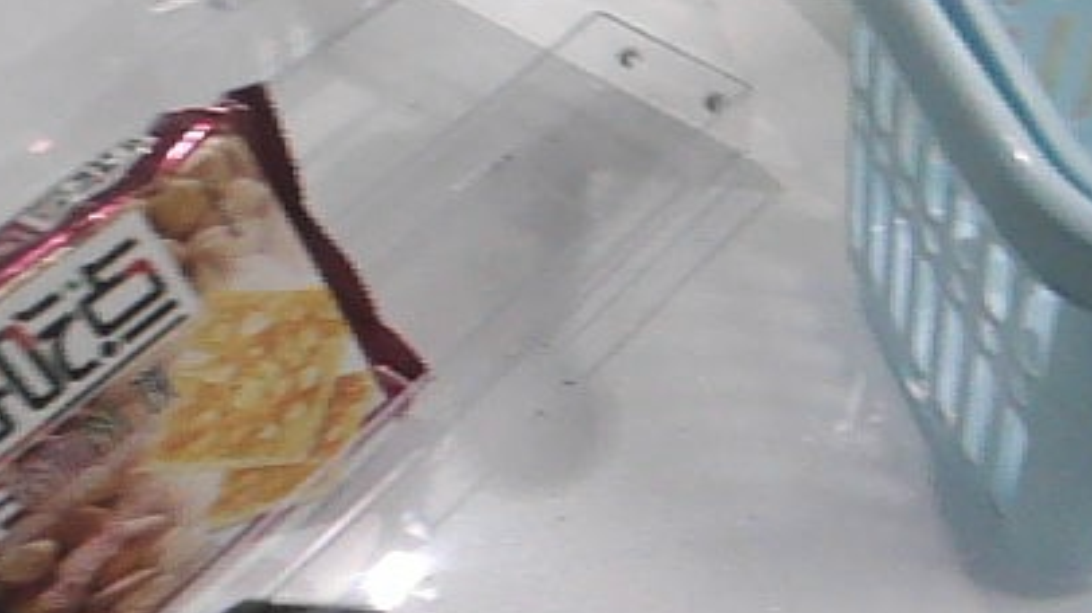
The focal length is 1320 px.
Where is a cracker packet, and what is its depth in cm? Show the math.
Location: (135, 375)
Edges: (5, 226), (242, 542)
Span in the image = sqrt((242 - 5)^2 + (542 - 226)^2) = 395 px
True span: about 11.3 cm
Depth = focal length * true span / span in the image = 1320 * 11.3 / 395 = 37.8 cm
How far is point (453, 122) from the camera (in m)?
0.539
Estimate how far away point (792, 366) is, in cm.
46.4
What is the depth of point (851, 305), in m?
0.481
